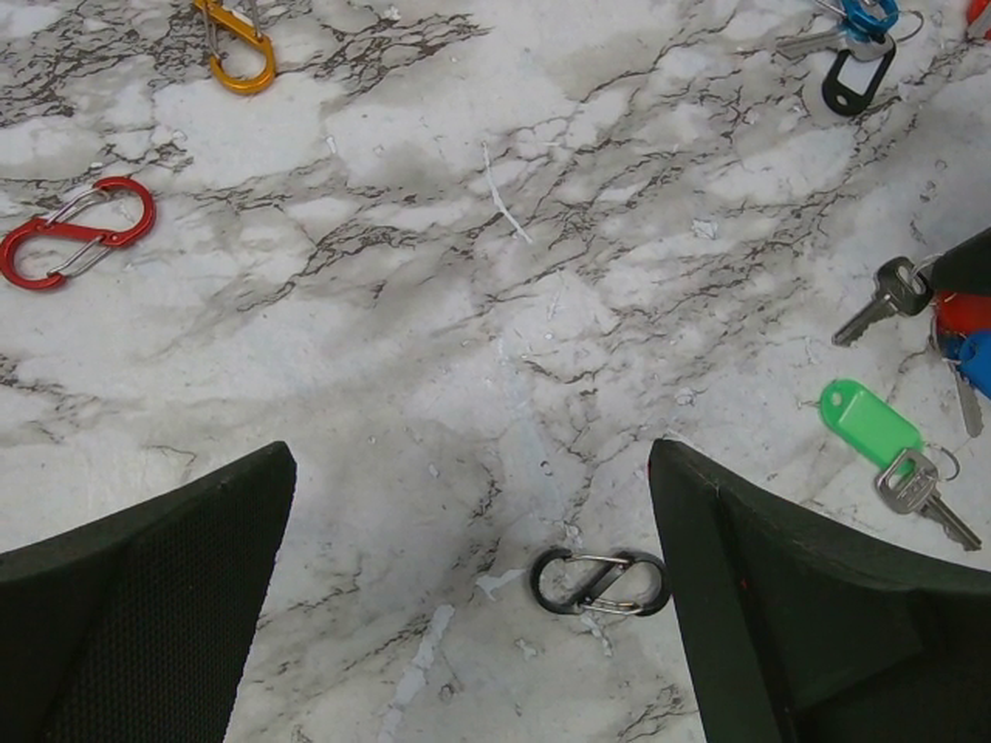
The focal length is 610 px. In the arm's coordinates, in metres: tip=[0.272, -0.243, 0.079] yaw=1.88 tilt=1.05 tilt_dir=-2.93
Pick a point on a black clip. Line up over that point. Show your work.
Black clip: at (586, 599)
Spot straight below the gripper: (448, 462)
Offset right in the image ≈ 0.048 m
Offset up in the image ≈ -0.048 m
Image right, in the arm's axes = (cos(yaw), sin(yaw)) = (cos(1.88), sin(1.88)) = (-0.304, 0.953)
Image up, in the arm's axes = (-sin(yaw), cos(yaw)) = (-0.953, -0.304)
Move = offset right * image right + offset up * image up = 0.048 * (-0.304, 0.953) + (-0.048) * (-0.953, -0.304) = (0.031, 0.060) m
Target = tip + move = (0.272, -0.243) + (0.031, 0.060) = (0.303, -0.183) m
Distance to move = sqrt(0.031^2 + 0.060^2) = 0.068 m
Already lined up (within 0.02 m)? 0.068 >= 0.02, so no
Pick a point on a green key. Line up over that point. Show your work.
Green key: at (858, 417)
Spot straight below the gripper: (448, 462)
Offset right in the image ≈ 0.163 m
Offset up in the image ≈ 0.016 m
Image right, in the arm's axes = (cos(yaw), sin(yaw)) = (cos(1.88), sin(1.88)) = (-0.304, 0.953)
Image up, in the arm's axes = (-sin(yaw), cos(yaw)) = (-0.953, -0.304)
Move = offset right * image right + offset up * image up = 0.163 * (-0.304, 0.953) + 0.016 * (-0.953, -0.304) = (-0.065, 0.150) m
Target = tip + move = (0.272, -0.243) + (-0.065, 0.150) = (0.207, -0.093) m
Distance to move = sqrt((-0.065)^2 + 0.150^2) = 0.163 m
Already lined up (within 0.02 m)? 0.163 >= 0.02, so no
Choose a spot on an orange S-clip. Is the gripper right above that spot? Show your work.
Orange S-clip: at (267, 73)
Spot straight below the gripper: (448, 462)
Offset right in the image ≈ -0.067 m
Offset up in the image ≈ 0.138 m
Image right, in the arm's axes = (cos(yaw), sin(yaw)) = (cos(1.88), sin(1.88)) = (-0.304, 0.953)
Image up, in the arm's axes = (-sin(yaw), cos(yaw)) = (-0.953, -0.304)
Move = offset right * image right + offset up * image up = -0.067 * (-0.304, 0.953) + 0.138 * (-0.953, -0.304) = (-0.111, -0.106) m
Target = tip + move = (0.272, -0.243) + (-0.111, -0.106) = (0.161, -0.349) m
Distance to move = sqrt((-0.111)^2 + (-0.106)^2) = 0.153 m
Lined up (within 0.02 m)? 0.153 >= 0.02, so no
